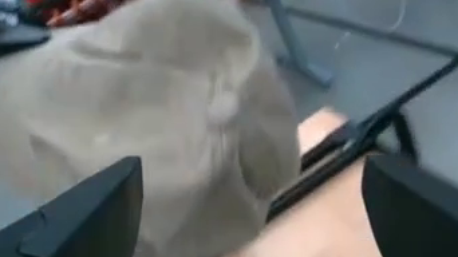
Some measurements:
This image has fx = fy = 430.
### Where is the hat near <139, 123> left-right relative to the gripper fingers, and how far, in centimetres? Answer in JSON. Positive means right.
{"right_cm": -4.9}

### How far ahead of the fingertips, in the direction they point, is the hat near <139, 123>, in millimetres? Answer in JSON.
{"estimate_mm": 127}

